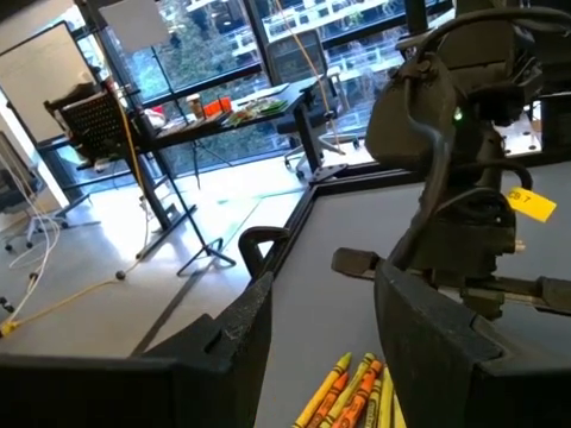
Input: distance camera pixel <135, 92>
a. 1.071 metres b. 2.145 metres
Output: b
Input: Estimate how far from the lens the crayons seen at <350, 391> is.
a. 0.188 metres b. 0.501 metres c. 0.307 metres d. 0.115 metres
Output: c
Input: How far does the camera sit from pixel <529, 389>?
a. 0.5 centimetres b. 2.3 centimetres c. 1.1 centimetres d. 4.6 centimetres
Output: d
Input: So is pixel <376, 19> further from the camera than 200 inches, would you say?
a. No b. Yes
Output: a
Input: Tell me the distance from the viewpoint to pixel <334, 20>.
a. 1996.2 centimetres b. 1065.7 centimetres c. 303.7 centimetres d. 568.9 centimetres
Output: c
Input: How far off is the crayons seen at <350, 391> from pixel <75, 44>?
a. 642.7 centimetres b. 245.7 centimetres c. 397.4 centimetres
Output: c
